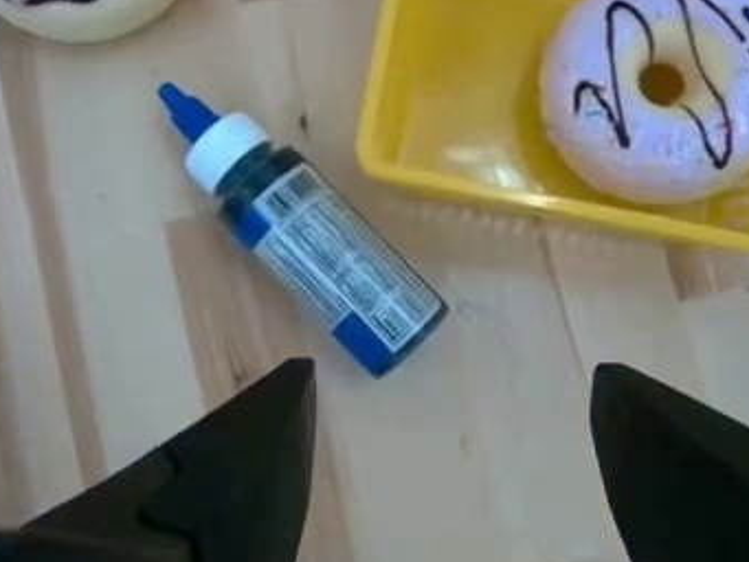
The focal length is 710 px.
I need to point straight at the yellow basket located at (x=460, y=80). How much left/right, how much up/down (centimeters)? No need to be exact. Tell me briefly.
Slide 2 centimeters to the right and 3 centimeters up.

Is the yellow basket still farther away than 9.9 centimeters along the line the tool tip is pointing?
Yes

